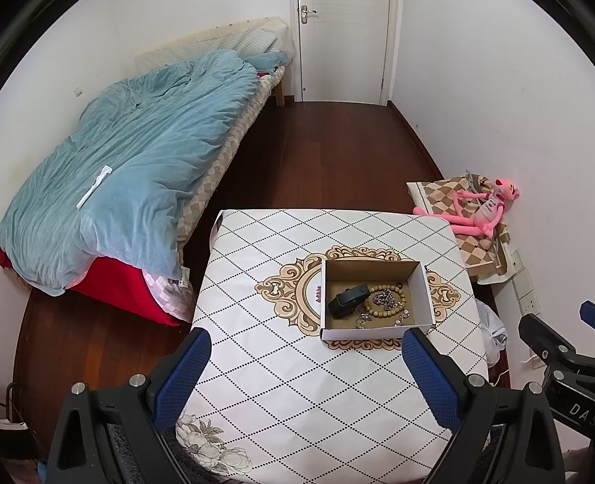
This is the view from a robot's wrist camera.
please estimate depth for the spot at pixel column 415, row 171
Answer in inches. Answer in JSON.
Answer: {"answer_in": 56.2}
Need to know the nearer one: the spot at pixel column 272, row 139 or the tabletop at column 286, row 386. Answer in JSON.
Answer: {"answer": "tabletop at column 286, row 386"}
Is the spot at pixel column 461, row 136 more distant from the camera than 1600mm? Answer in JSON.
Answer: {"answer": false}
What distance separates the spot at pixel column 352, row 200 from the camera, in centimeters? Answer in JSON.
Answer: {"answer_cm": 126.7}
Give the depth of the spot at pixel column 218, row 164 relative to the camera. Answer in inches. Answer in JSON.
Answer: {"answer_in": 30.0}
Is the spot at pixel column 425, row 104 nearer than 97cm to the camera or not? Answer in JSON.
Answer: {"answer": false}
